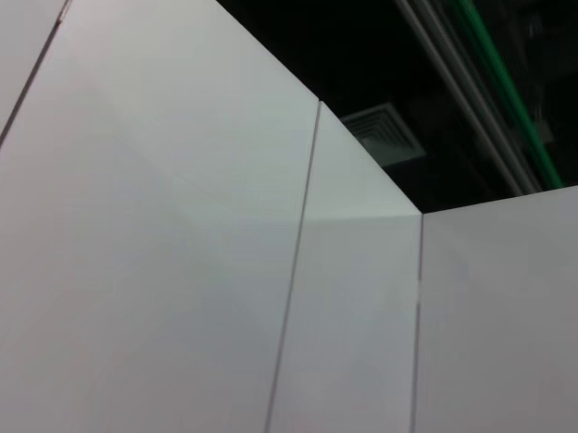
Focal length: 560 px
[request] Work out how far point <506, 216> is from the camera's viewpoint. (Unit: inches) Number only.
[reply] 44.8
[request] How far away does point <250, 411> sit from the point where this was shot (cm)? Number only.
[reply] 65.4
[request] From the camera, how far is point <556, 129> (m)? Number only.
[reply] 3.861
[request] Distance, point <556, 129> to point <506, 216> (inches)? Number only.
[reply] 122.1
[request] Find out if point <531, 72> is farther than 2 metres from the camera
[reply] yes
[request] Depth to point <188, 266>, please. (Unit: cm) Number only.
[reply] 63.0
